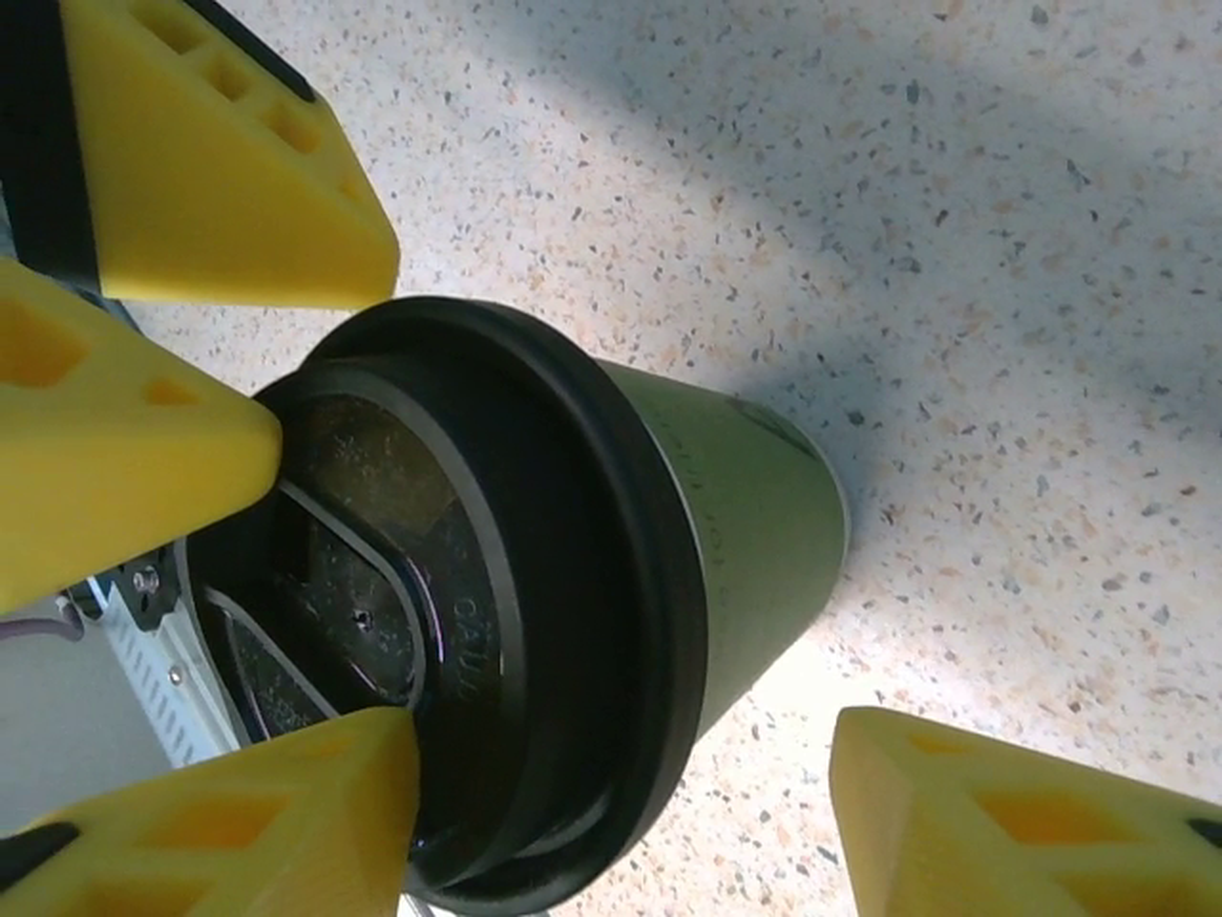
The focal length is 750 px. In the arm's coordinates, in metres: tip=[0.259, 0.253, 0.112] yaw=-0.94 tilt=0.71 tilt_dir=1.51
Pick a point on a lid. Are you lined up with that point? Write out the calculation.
Lid: at (478, 614)
Where the gripper would land if lowered straight down: (624, 743)
Error right in the image ≈ -0.010 m
Error up in the image ≈ 0.018 m
Image right, in the arm's axes = (cos(yaw), sin(yaw)) = (cos(-0.94), sin(-0.94)) = (0.590, -0.808)
Image up, in the arm's axes = (-sin(yaw), cos(yaw)) = (0.808, 0.590)
Move = error right × image right + error up × image up = -0.010 × (0.590, -0.808) + 0.018 × (0.808, 0.590) = (0.009, 0.019) m
Goal = tip + move = (0.259, 0.253) + (0.009, 0.019) = (0.268, 0.272) m
Length of the move = √(0.009² + 0.019²) = 0.021 m
Lined up (within 0.02 m)? 0.021 ≥ 0.02, so no
